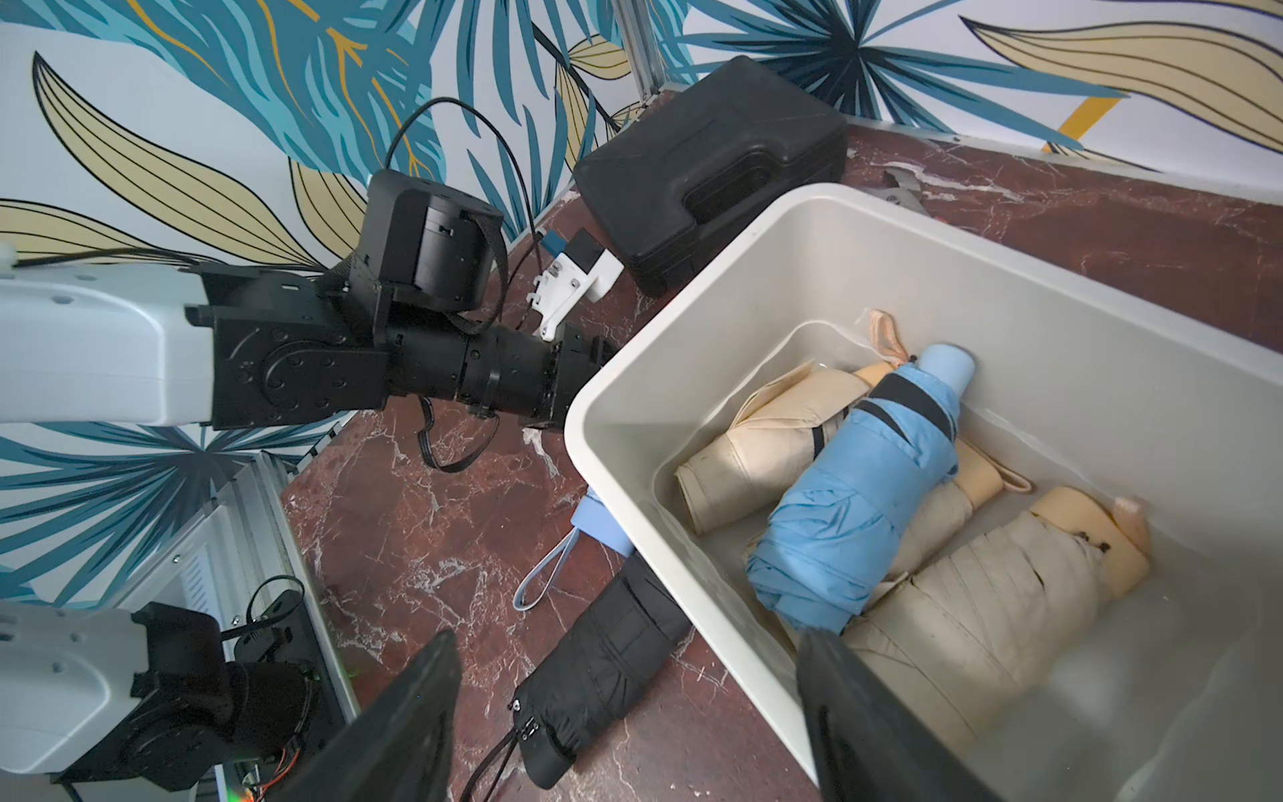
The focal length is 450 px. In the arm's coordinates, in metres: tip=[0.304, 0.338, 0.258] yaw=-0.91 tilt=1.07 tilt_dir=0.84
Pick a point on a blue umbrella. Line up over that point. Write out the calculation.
Blue umbrella: pixel (822, 558)
Going straight down, the gripper lands at: (747, 691)
Offset right in the picture ≈ 0.052 m
Offset up in the picture ≈ 0.051 m
Picture right, in the arm's axes = (cos(yaw), sin(yaw)) = (cos(-0.91), sin(-0.91)) = (0.614, -0.790)
Picture up, in the arm's axes = (-sin(yaw), cos(yaw)) = (0.790, 0.614)
Move = offset right * picture right + offset up * picture up = 0.052 * (0.614, -0.790) + 0.051 * (0.790, 0.614) = (0.072, -0.010) m
New position = tip + move = (0.304, 0.338) + (0.072, -0.010) = (0.376, 0.328) m
Distance to move = sqrt(0.072^2 + (-0.010)^2) = 0.073 m
Lined up to begin with (within 0.02 m)? 0.073 >= 0.02, so no
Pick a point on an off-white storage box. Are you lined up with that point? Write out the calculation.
Off-white storage box: pixel (1116, 399)
Going straight down, the gripper lands at: (747, 691)
Offset right in the picture ≈ 0.190 m
Offset up in the picture ≈ 0.104 m
Picture right, in the arm's axes = (cos(yaw), sin(yaw)) = (cos(-0.91), sin(-0.91)) = (0.614, -0.790)
Picture up, in the arm's axes = (-sin(yaw), cos(yaw)) = (0.790, 0.614)
Move = offset right * picture right + offset up * picture up = 0.190 * (0.614, -0.790) + 0.104 * (0.790, 0.614) = (0.199, -0.086) m
New position = tip + move = (0.304, 0.338) + (0.199, -0.086) = (0.503, 0.252) m
Distance to move = sqrt(0.199^2 + (-0.086)^2) = 0.217 m
Lined up (within 0.02 m)? 0.217 >= 0.02, so no
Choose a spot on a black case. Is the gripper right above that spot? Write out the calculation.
Black case: pixel (679, 182)
Going straight down, the gripper lands at: (747, 691)
Offset right in the picture ≈ -0.007 m
Offset up in the picture ≈ 0.393 m
Picture right, in the arm's axes = (cos(yaw), sin(yaw)) = (cos(-0.91), sin(-0.91)) = (0.614, -0.790)
Picture up, in the arm's axes = (-sin(yaw), cos(yaw)) = (0.790, 0.614)
Move = offset right * picture right + offset up * picture up = -0.007 * (0.614, -0.790) + 0.393 * (0.790, 0.614) = (0.306, 0.247) m
New position = tip + move = (0.304, 0.338) + (0.306, 0.247) = (0.610, 0.585) m
Distance to move = sqrt(0.306^2 + 0.247^2) = 0.393 m
Lined up (within 0.02 m)? 0.393 >= 0.02, so no
